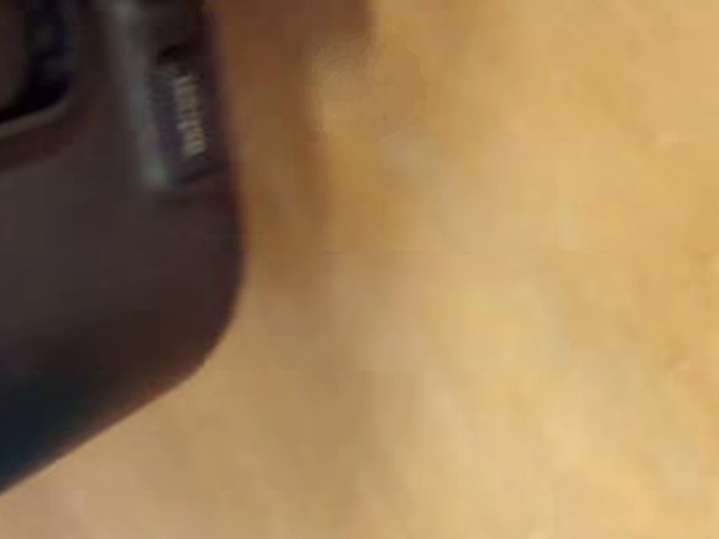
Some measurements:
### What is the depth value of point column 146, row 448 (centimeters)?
That's 43 cm.

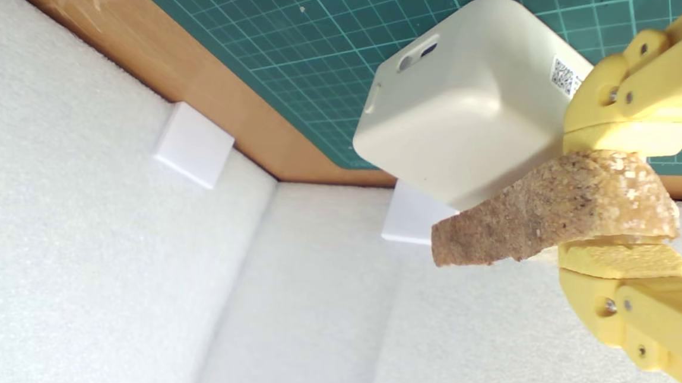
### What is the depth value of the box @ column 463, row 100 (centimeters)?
That's 21 cm.

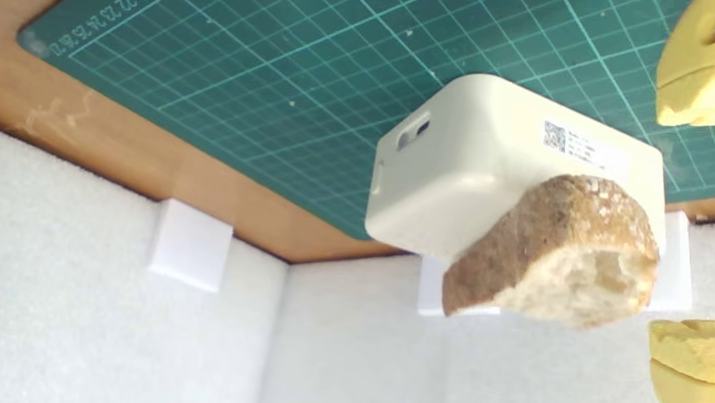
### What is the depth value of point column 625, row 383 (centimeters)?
That's 39 cm.

